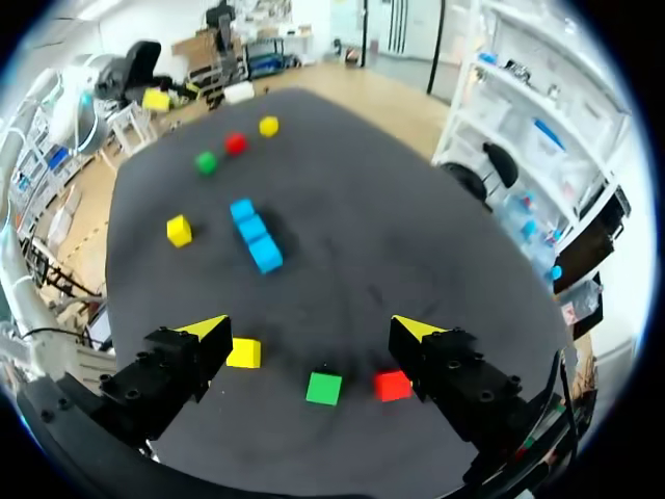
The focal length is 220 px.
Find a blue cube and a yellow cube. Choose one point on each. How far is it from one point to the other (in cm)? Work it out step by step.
Blue cube: pixel (264, 250), depth: about 25.8 cm
Yellow cube: pixel (179, 231), depth: about 27.7 cm
Difference in the image plane: about 14.1 cm
Depth difference = 27.7 - 25.8 = 1.9 cm
Distance = sqrt(difference in the image plane^2 + depth difference^2) = sqrt(14.1^2 + 1.9^2) = 14.2 cm
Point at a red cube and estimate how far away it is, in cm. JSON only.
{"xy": [393, 385], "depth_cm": 17.1}
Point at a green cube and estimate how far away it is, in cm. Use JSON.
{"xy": [324, 387], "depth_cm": 17.5}
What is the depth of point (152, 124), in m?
2.471
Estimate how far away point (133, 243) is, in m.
0.303
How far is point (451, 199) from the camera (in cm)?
33.9
